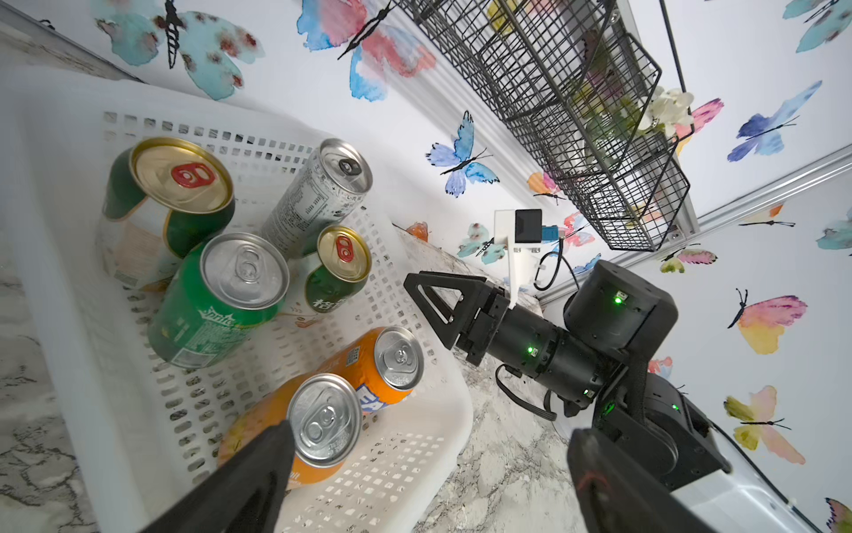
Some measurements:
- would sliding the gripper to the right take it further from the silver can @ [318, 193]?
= yes
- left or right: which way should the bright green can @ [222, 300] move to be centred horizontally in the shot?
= right
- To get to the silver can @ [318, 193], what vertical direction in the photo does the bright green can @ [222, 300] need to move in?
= up
